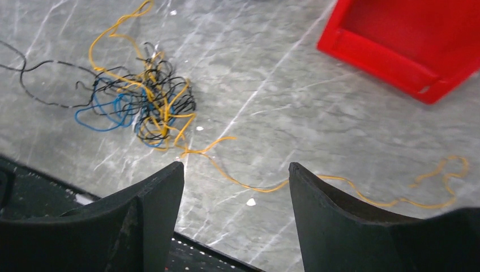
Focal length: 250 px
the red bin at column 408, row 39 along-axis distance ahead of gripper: 6.0in.
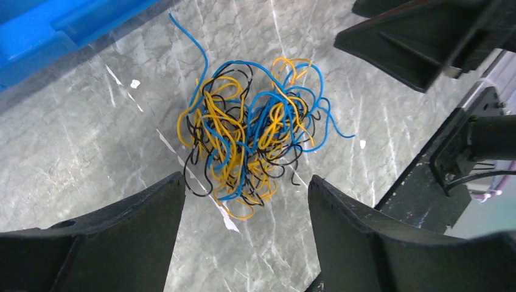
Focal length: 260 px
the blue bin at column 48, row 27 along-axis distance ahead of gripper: 2.0in.
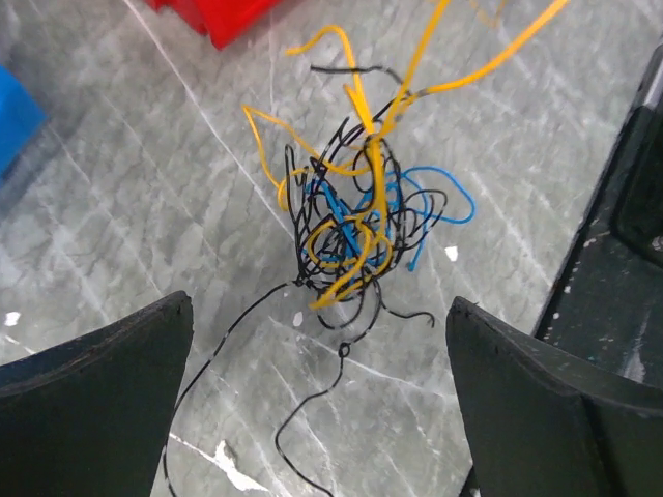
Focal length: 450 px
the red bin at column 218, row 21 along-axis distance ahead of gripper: 6.3in.
